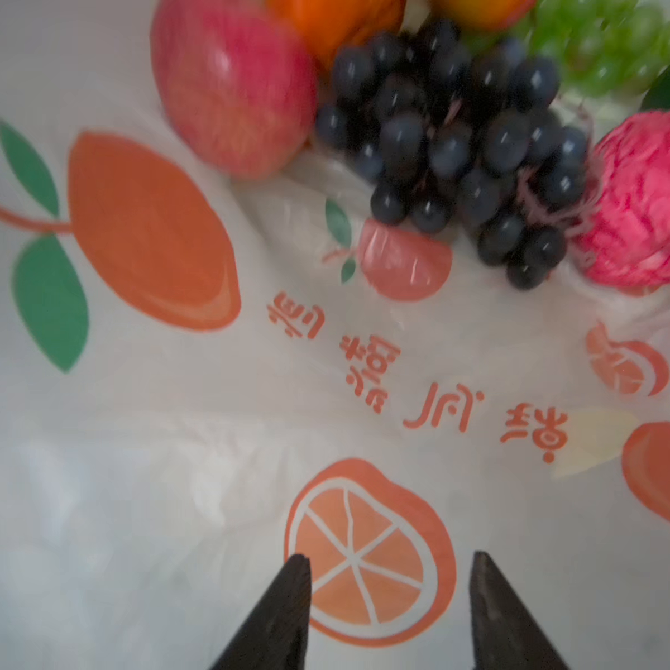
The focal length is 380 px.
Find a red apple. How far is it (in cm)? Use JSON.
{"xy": [234, 63], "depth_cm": 14.0}
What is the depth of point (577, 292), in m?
0.203
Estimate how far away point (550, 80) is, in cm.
14.4
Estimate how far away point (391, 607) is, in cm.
17.4
